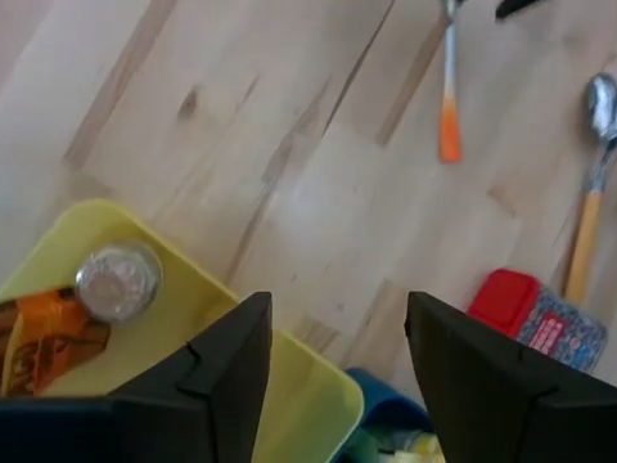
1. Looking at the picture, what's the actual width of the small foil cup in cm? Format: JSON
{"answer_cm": 4.0}
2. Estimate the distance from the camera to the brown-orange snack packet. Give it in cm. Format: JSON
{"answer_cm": 16.7}
